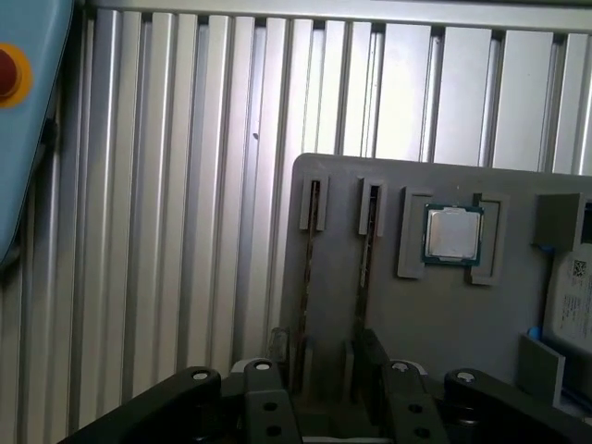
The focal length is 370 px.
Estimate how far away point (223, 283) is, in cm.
25.5
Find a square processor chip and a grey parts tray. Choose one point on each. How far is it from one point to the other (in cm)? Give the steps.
Square processor chip: at (453, 227), depth ≈ 22.7 cm
Grey parts tray: at (445, 318), depth ≈ 24.2 cm
Difference across the image ≈ 6.1 cm
Depth difference = 24.2 - 22.7 = 1.5 cm
Distance = √(difference across the image² + depth difference²) = √(6.1² + 1.5²) = 6.3 cm
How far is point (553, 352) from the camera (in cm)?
21.0
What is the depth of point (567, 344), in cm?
21.2
